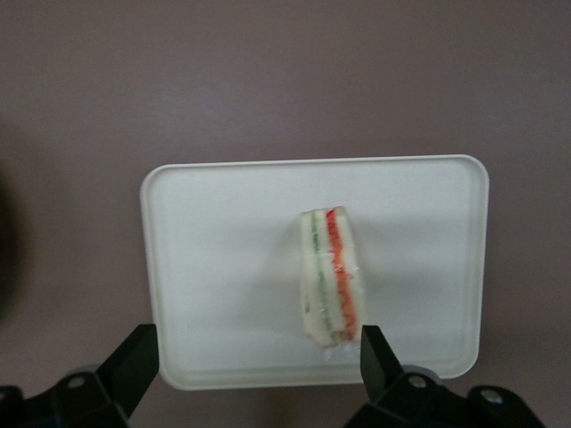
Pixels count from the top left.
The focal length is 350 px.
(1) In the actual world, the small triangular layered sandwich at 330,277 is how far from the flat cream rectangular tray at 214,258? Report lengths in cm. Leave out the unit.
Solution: 13.4
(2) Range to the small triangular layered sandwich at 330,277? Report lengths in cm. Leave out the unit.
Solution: 35.1
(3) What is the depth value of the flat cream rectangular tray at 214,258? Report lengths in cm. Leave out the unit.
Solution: 39.2
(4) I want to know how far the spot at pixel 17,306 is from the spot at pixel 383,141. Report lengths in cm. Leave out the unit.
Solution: 45.8
